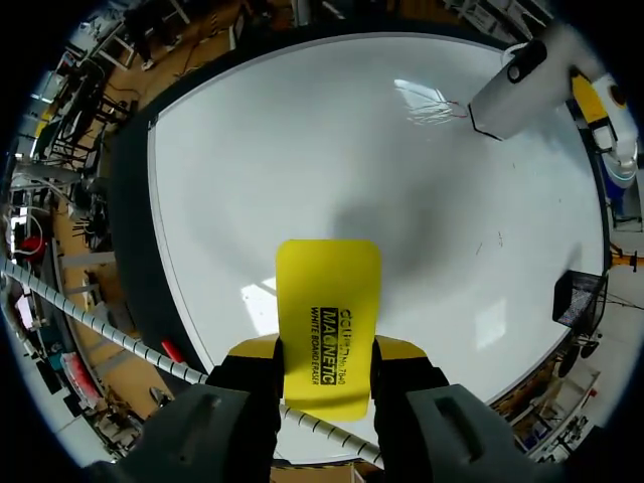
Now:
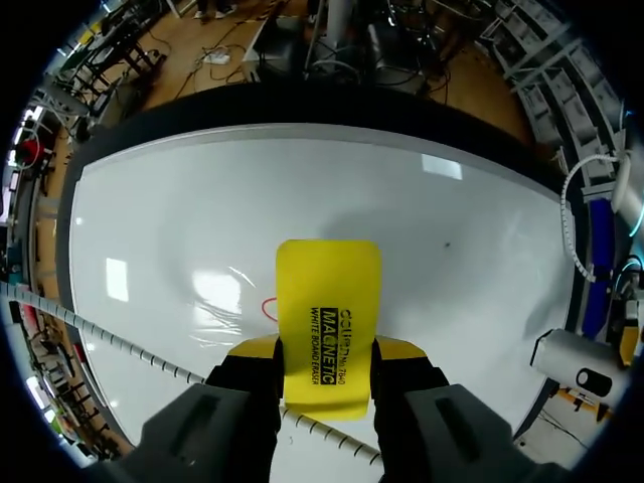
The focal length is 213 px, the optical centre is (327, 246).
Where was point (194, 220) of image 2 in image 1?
[366, 72]
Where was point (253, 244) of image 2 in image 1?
[413, 77]
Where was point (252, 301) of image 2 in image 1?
[431, 105]
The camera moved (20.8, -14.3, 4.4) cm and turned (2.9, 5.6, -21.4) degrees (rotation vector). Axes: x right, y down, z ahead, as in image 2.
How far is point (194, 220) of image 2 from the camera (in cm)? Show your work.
In image 1: (366, 72)
Lens distortion: too large to triangulate
Estimated depth ≈ 15.4 cm
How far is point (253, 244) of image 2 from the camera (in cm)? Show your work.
In image 1: (413, 77)
Lens distortion: too large to triangulate
Estimated depth ≈ 15.7 cm
